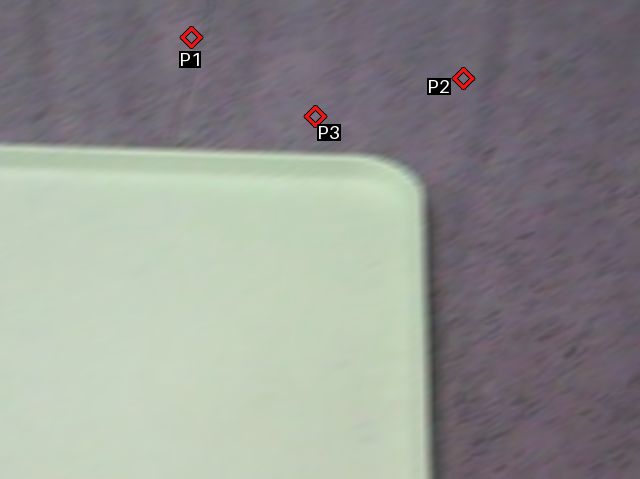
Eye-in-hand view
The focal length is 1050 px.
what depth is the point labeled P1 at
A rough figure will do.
~26 in
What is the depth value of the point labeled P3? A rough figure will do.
~22 in
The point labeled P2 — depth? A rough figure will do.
~24 in
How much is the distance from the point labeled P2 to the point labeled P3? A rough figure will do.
~4 in
